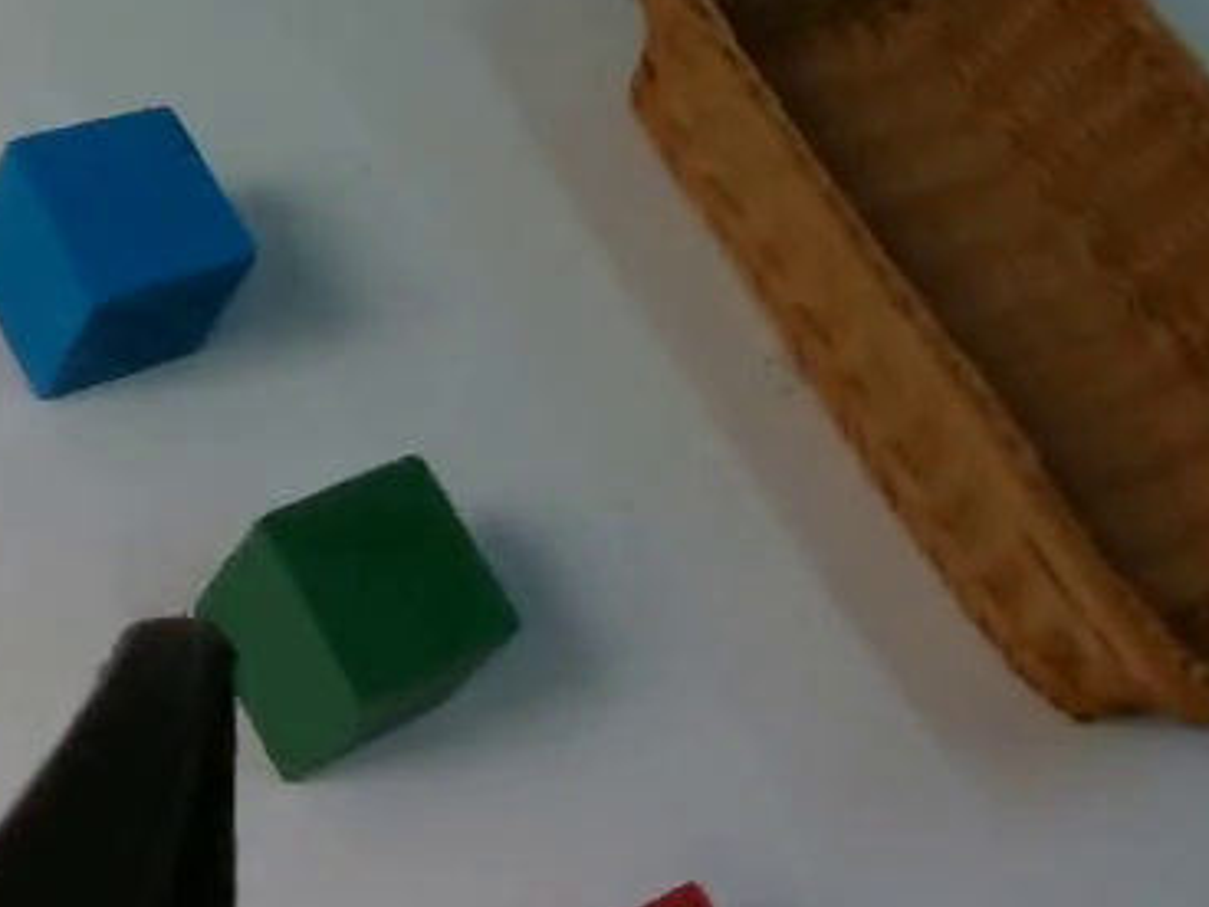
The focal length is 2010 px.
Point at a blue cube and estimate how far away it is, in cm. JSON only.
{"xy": [106, 251], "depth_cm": 49.9}
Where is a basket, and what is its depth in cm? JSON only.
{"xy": [977, 244], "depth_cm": 68.6}
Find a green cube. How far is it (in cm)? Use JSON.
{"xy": [359, 612], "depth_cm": 46.0}
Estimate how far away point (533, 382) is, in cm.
58.6
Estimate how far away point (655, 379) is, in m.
0.604
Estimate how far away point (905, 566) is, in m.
0.592
